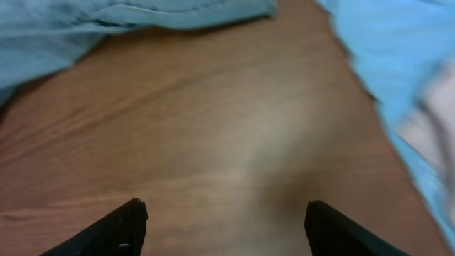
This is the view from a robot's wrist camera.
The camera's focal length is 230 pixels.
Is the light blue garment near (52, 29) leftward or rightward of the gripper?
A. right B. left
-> B
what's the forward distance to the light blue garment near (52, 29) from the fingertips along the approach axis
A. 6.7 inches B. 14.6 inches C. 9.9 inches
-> C
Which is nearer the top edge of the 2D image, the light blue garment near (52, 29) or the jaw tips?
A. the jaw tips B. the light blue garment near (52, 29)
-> B
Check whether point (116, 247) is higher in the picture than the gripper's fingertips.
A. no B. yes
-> A
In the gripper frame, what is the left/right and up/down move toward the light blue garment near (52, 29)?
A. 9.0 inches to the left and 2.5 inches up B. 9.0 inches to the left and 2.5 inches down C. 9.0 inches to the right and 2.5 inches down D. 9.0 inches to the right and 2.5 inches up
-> A
